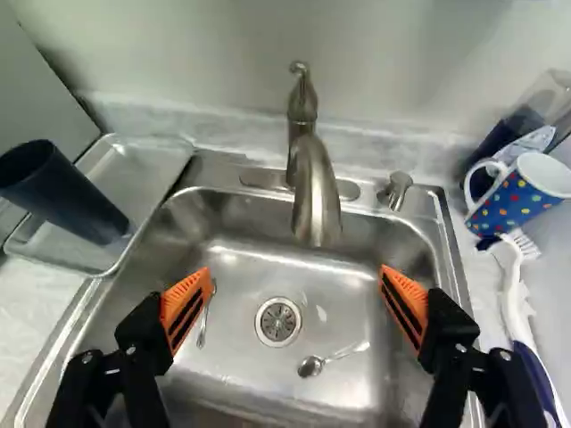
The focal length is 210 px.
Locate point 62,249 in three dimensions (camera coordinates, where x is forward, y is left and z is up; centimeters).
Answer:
(37.6, 41.7, -5.0)

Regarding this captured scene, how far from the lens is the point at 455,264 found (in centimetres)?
37.4

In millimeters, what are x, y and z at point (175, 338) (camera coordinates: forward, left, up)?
(128, 72, -71)

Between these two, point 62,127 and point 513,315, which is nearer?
point 513,315

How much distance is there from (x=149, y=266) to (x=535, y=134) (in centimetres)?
68.9

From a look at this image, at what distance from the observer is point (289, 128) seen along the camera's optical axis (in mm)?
343

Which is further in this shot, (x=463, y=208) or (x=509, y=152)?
(x=463, y=208)

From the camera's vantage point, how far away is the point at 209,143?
1.680 ft

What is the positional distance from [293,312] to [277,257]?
0.478ft

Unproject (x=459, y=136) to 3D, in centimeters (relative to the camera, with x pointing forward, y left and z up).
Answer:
(41.2, -32.4, 16.6)

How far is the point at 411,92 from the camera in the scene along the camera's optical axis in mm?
373

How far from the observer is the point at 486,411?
3.73 inches

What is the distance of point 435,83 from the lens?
1.162 ft

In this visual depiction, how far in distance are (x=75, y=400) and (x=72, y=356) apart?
1.128 ft

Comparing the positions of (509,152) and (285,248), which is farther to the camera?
(285,248)

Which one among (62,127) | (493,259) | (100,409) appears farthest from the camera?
(62,127)

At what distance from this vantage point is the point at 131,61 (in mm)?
408

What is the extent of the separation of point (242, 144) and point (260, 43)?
198mm

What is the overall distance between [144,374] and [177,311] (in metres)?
0.040

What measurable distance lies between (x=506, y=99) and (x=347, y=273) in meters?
0.461

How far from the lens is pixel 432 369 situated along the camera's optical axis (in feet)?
0.370

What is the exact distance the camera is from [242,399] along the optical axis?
429 mm

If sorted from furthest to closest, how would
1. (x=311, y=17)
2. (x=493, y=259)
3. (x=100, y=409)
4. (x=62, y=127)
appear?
(x=62, y=127) → (x=493, y=259) → (x=311, y=17) → (x=100, y=409)
